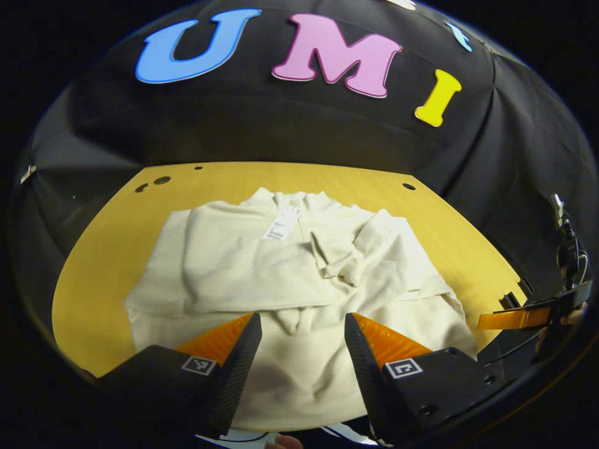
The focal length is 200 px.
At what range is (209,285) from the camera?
0.712 ft

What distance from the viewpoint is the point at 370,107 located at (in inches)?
19.42

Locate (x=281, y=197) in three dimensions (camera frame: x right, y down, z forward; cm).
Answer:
(-4.2, -7.0, 44.9)

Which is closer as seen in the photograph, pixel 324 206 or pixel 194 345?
pixel 194 345

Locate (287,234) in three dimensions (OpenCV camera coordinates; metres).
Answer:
(-0.021, 0.020, 0.340)

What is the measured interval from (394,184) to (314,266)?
569 millimetres

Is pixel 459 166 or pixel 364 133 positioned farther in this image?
pixel 459 166

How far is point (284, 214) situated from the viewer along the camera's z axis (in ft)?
1.259

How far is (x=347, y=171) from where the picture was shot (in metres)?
0.693

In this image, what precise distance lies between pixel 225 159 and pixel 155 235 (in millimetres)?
404

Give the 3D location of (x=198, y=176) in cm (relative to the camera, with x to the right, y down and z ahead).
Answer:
(-30.6, -16.6, 53.1)

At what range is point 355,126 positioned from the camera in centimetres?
55.3

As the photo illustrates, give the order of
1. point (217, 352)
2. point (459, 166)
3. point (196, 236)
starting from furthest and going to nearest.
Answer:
point (459, 166) → point (196, 236) → point (217, 352)

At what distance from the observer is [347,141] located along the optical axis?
608 mm

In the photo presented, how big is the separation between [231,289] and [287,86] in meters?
0.548

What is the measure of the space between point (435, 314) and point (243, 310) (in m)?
0.269

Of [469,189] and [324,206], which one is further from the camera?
[469,189]

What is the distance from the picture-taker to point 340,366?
0.489 feet

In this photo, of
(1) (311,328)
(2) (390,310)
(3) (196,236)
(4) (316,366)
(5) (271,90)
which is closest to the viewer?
(4) (316,366)

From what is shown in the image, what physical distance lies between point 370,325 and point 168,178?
2.121ft

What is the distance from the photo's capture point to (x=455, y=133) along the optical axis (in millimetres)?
558

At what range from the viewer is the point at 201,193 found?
1.489ft

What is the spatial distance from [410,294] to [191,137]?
2.315 ft
